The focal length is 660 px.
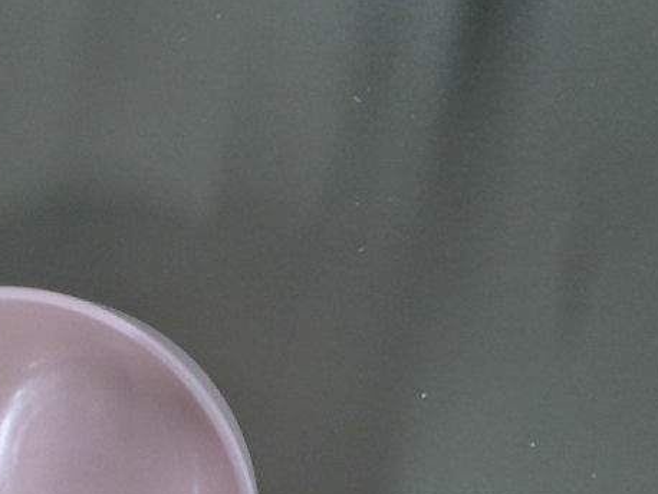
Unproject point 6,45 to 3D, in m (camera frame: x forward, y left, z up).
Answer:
(0.235, 0.112, 0.070)

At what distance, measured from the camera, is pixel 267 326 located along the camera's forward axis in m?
0.229

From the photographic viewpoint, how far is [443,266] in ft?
0.735

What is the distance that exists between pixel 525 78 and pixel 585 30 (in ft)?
0.082

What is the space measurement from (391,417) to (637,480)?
0.278 ft

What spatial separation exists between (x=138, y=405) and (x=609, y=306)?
16.2 cm

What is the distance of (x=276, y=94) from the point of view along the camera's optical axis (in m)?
0.227

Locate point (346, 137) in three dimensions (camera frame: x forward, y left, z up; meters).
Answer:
(0.226, -0.006, 0.037)

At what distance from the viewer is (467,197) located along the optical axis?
8.77 inches

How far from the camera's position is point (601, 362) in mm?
220

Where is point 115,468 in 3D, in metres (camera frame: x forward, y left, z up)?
(0.226, 0.072, -0.075)

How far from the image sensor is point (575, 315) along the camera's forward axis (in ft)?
0.724

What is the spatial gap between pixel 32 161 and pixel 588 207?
0.191 m

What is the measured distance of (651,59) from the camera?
0.217m

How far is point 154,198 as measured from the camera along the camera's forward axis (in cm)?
23.2

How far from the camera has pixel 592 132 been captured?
219 millimetres

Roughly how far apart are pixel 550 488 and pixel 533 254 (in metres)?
0.079

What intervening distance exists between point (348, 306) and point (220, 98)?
8.4 centimetres
